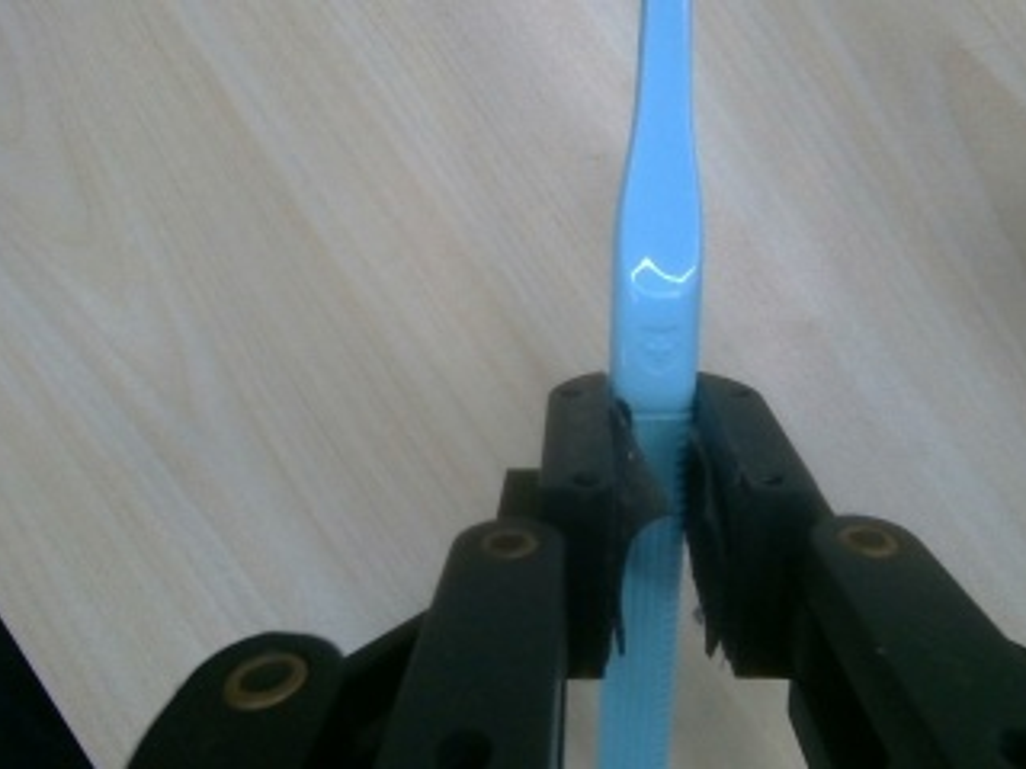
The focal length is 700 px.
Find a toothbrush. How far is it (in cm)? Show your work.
Pixel: (655, 315)
Edges: (612, 383), (693, 386)
Apparent size = sqrt((693 - 612)^2 + (386 - 383)^2) = 81 px
Actual size ≈ 1.1 cm
Depth = focal length * actual size / apparent size = 700 * 1.1 / 81 = 9.5 cm
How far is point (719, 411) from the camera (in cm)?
9.1
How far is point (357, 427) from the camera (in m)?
0.162
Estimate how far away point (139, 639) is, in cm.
16.1
